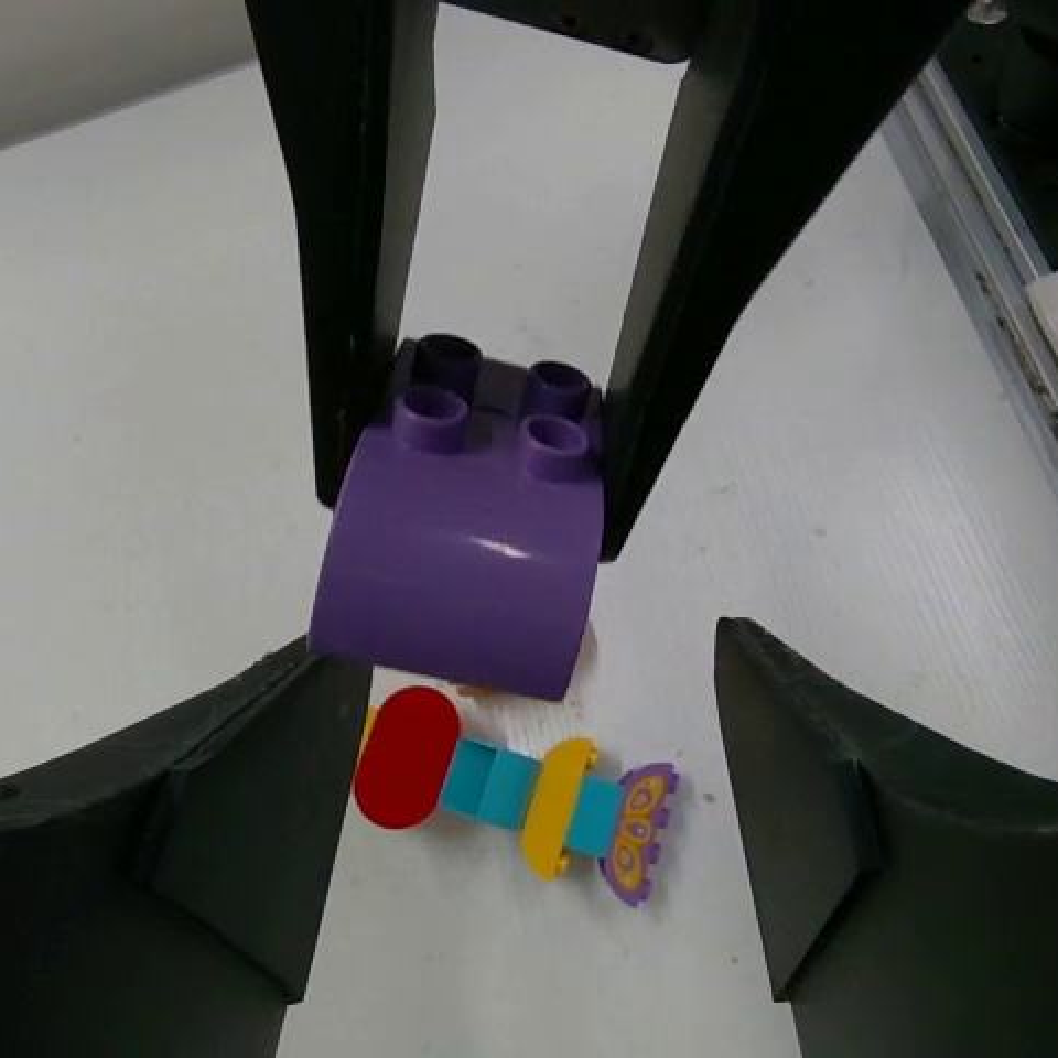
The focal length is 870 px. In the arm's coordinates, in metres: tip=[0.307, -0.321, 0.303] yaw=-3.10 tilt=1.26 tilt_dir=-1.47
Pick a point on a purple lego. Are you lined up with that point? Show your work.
Purple lego: at (463, 541)
Where the gripper would land if it went straight down: (534, 635)
Error right in the image ~ 0.003 m
Error up in the image ~ -0.002 m
Image right, in the arm's axes = (cos(yaw), sin(yaw)) = (cos(-3.10), sin(-3.10)) = (-0.999, -0.042)
Image up, in the arm's axes = (-sin(yaw), cos(yaw)) = (0.042, -0.999)
Move = error right * image right + error up * image up = 0.003 * (-0.999, -0.042) + (-0.002) * (0.042, -0.999) = (-0.003, 0.002) m
Target = tip + move = (0.307, -0.321) + (-0.003, 0.002) = (0.304, -0.319) m
Distance to move = sqrt((-0.003)**2 + 0.002**2) = 0.004 m
Lined up (within 0.02 m)? 0.004 < 0.02, so yes
